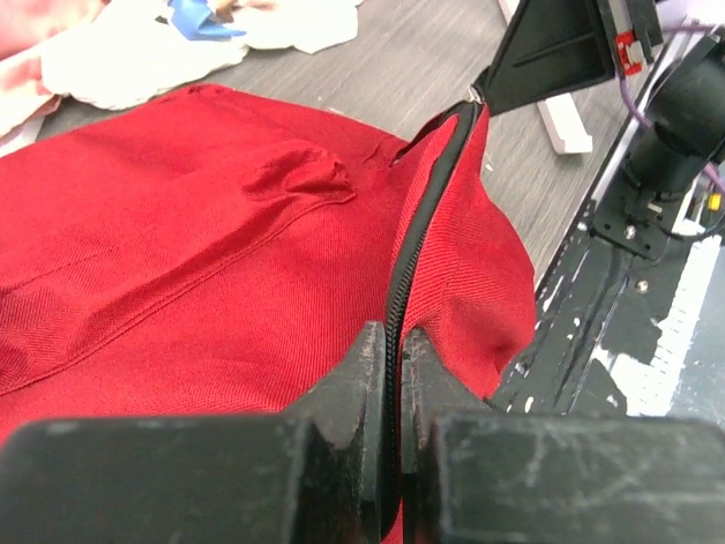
range to pixel <563, 77> = 26 centimetres
pixel <31, 82> range from camera = 48 centimetres
depth at pixel <618, 156> = 51 centimetres
pixel <30, 112> z-depth = 47 centimetres
measured depth of pixel <104, 52> = 49 centimetres
deeper object, pixel <650, 402> vs pixel <424, 106> = Pixel <424, 106>
